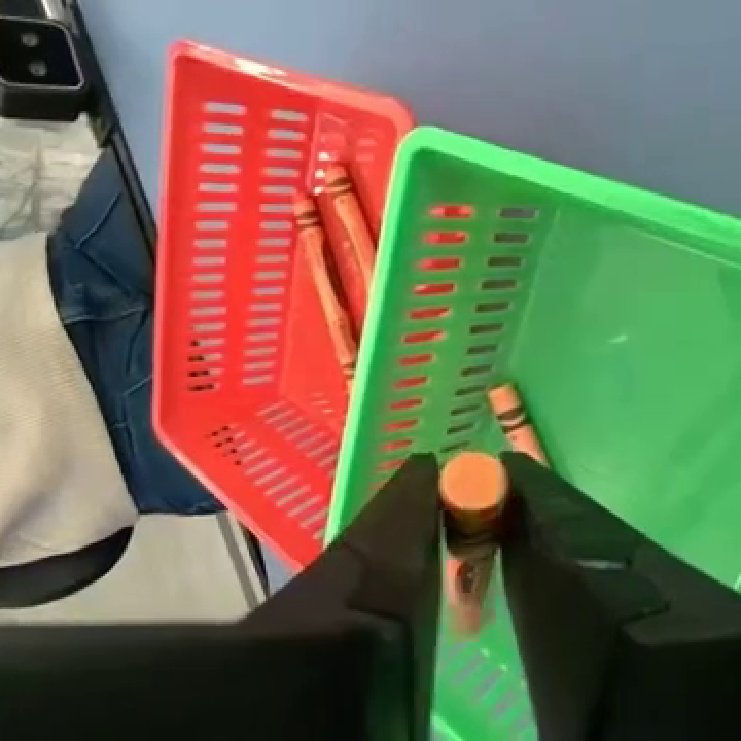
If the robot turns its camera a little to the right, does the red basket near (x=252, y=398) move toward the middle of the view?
no

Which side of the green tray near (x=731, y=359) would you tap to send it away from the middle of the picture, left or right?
left

